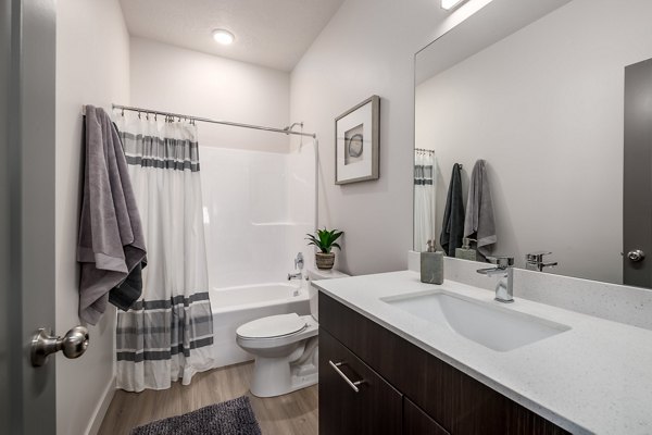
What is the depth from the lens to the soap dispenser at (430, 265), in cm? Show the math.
Opposite edges: (431, 239), (431, 284)
Physical size across the view: about 18.7 cm
Size in the image = 284 - 239 = 45 px
Focal length: about 290 px
Distance from the camera = focal length * physical size / size in the image = 290 * 18.7 / 45 = 120.5 cm
